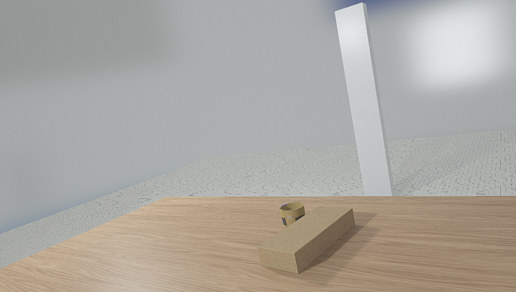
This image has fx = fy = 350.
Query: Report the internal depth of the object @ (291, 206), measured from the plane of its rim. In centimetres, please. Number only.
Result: 2.9
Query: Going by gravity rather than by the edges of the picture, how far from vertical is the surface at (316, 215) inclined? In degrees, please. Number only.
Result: 90
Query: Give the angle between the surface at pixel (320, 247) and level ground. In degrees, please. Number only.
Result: 90
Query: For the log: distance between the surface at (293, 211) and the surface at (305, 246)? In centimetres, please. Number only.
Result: 14.0
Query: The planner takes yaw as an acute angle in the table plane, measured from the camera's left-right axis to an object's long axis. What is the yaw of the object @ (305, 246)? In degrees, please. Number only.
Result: 49
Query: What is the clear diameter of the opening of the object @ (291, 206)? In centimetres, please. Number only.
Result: 4.2
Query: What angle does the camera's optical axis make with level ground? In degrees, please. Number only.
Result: 7
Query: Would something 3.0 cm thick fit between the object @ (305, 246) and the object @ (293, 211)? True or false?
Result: false
